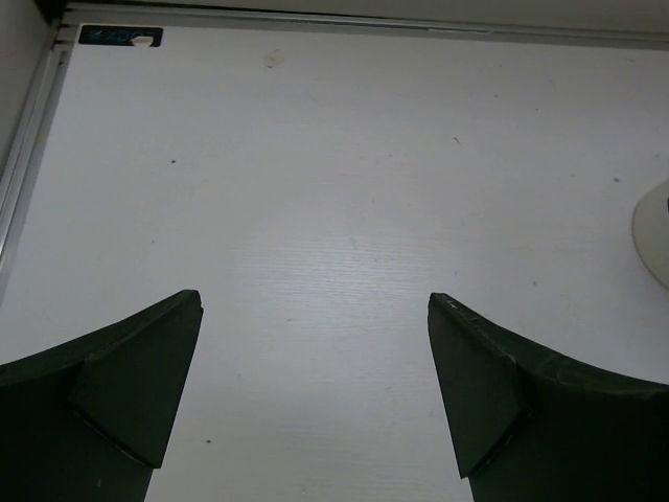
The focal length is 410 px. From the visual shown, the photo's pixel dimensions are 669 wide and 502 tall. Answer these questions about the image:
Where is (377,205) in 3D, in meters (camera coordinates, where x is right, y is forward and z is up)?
(0.060, 0.483, 0.058)

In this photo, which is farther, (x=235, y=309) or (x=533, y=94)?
(x=533, y=94)

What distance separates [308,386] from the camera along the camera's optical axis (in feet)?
1.36

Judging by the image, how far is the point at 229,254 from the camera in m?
0.46

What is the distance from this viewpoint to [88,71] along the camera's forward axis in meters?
0.53

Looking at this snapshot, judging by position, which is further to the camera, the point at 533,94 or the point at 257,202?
the point at 533,94

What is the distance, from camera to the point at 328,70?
0.55 metres

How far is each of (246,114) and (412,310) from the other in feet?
1.04

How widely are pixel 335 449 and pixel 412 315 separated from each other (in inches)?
6.15

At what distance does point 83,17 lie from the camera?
0.56 metres

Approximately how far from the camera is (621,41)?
59.2 centimetres

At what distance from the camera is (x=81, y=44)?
1.794 feet

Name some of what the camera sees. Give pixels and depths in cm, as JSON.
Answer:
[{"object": "table", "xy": [313, 157], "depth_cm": 50.2}]

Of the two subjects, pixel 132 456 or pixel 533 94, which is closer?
pixel 132 456

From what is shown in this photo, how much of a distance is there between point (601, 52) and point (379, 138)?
0.36 m

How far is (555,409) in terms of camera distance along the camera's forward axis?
6.6 cm

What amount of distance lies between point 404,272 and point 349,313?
7.7 cm

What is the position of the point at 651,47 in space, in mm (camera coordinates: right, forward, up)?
(469, 587, 299)
